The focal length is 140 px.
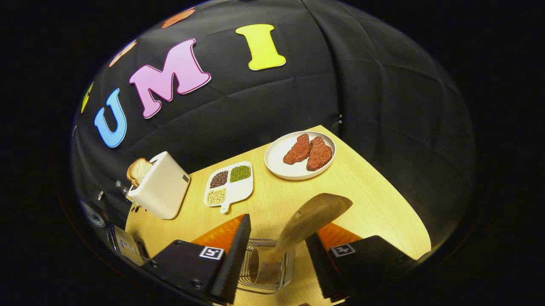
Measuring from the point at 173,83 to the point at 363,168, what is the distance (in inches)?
28.10

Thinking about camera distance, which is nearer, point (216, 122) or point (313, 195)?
point (313, 195)

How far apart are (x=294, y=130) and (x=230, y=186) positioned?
1.453ft

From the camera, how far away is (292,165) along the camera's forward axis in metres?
0.36

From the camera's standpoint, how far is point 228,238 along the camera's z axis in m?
0.09

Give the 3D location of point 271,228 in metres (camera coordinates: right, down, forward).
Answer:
(-0.003, 0.160, 0.239)

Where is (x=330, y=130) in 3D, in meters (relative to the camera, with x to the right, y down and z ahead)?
(0.328, -0.175, 0.729)

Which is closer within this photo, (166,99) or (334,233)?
(334,233)

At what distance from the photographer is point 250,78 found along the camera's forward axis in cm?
45.7

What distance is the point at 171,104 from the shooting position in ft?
1.30

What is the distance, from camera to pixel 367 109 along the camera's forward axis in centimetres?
53.1

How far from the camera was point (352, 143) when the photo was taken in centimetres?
73.2

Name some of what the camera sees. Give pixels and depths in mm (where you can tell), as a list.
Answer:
- clear wire chopstick holder (288, 268)
- tan wooden spoon (298, 230): 86 mm

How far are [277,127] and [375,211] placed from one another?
0.54 m

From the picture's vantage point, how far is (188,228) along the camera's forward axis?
276 millimetres

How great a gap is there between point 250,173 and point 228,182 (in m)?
0.07

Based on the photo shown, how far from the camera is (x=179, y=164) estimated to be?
0.54 meters

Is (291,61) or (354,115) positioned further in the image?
(354,115)
